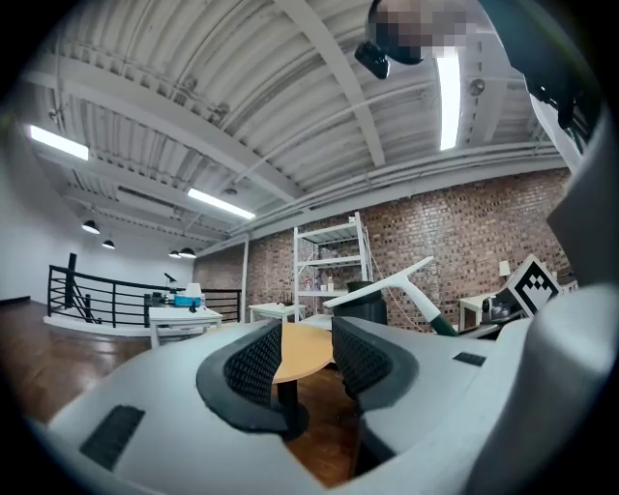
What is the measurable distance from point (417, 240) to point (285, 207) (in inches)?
93.32

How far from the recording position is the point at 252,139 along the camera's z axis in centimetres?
170.8

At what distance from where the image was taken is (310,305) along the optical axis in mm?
2608

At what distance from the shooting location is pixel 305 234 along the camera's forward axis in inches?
86.81

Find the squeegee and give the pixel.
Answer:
(397,281)

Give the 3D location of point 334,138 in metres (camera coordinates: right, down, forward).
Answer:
(0.369, -1.515, 1.776)

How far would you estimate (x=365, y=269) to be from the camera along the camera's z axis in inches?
63.70

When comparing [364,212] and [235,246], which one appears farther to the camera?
[235,246]

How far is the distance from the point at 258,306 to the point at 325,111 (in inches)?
120.72

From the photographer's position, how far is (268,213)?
301.5 cm

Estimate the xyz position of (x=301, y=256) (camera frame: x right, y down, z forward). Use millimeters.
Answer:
(-141, 229, 3009)

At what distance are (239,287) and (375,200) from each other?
13.734ft

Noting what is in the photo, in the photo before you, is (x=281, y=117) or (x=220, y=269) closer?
(x=281, y=117)

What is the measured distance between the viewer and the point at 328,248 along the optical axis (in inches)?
105.66

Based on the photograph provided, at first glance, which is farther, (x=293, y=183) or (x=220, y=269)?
(x=220, y=269)

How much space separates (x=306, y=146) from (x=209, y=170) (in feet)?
5.714

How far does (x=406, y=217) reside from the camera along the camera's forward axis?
203.4 cm

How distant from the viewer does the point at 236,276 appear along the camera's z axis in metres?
4.217
